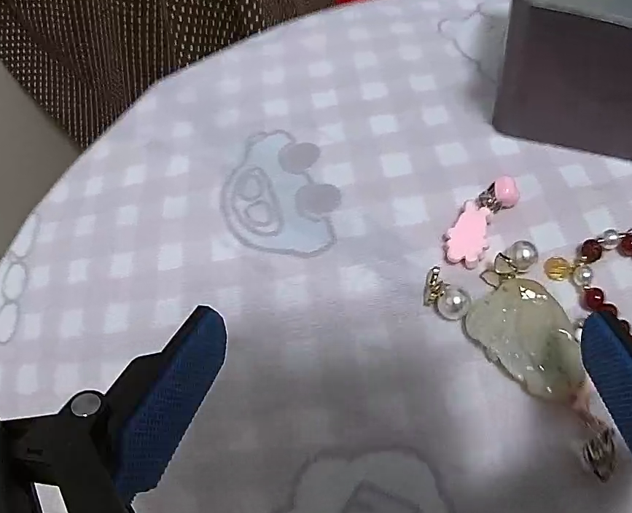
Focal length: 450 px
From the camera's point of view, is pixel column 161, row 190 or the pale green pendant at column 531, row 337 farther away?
Pixel column 161, row 190
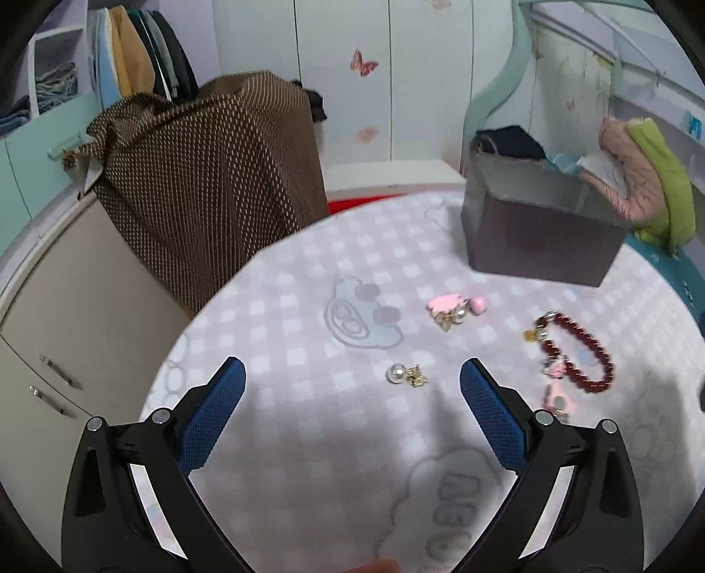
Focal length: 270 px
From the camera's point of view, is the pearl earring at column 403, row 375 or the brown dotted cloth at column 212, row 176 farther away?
The brown dotted cloth
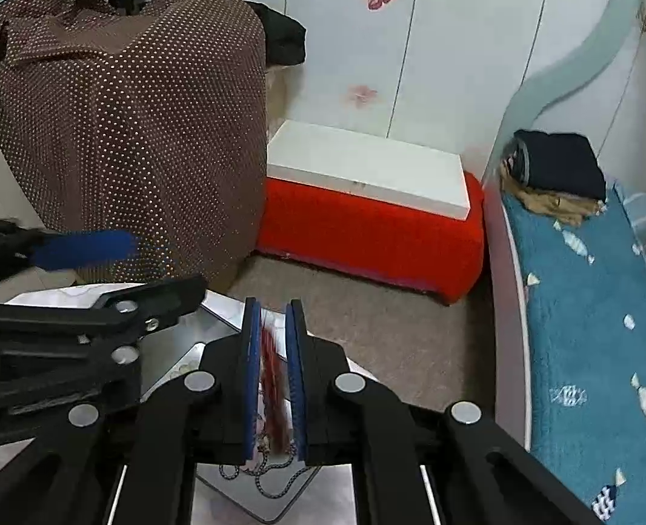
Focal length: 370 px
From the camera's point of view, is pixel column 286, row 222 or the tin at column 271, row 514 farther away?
Pixel column 286, row 222
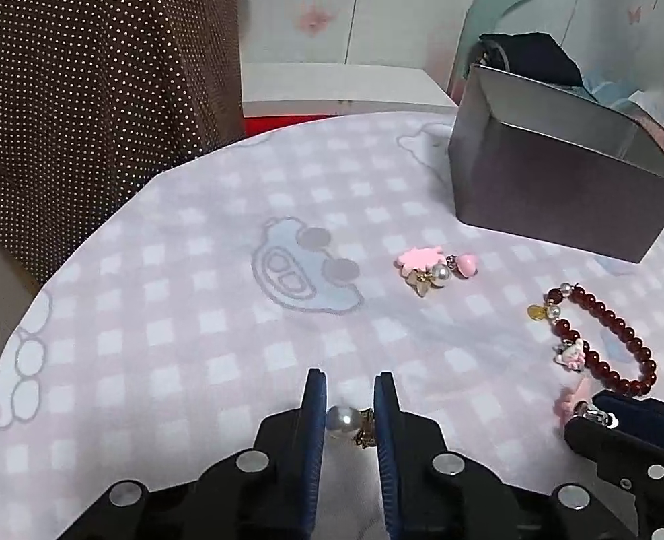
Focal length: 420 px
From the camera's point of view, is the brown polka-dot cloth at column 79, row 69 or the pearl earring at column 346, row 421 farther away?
The brown polka-dot cloth
